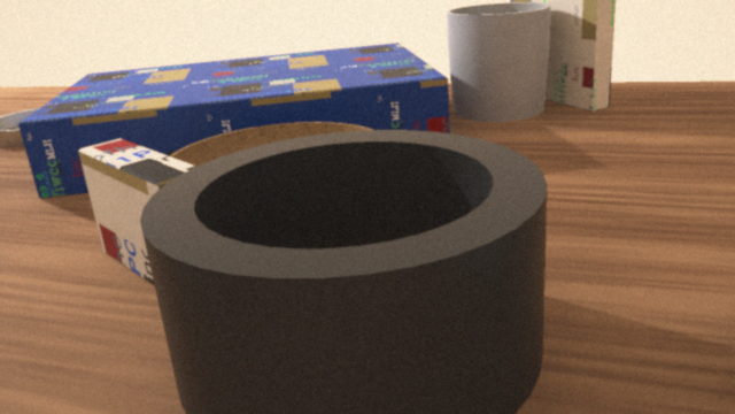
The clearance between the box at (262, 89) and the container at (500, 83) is 0.8 inches.
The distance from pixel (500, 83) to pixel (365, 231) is 7.8 inches.
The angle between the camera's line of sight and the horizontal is 22°.
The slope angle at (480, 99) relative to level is 85°.
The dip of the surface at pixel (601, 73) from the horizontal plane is 90°.
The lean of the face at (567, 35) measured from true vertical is 0°.
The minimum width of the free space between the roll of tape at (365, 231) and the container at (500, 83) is 7.2 inches.
